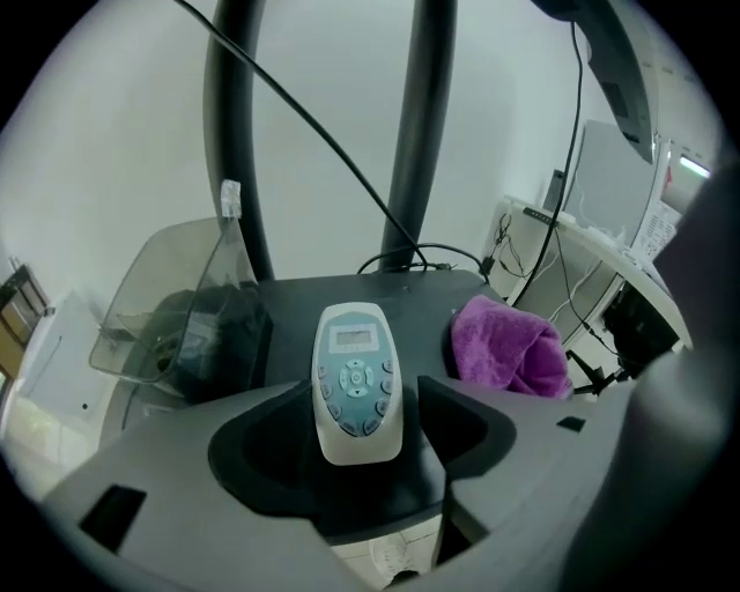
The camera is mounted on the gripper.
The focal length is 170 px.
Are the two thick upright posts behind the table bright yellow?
No, they're black.
So how far away from us is the small black desk at (422, 304) in this picture in mm? A rough figure will do.
Roughly 185 mm.
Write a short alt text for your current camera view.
Handheld keypad device, clear bin and cloth on a black table
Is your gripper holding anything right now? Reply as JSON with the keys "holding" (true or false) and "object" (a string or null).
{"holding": false, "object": null}
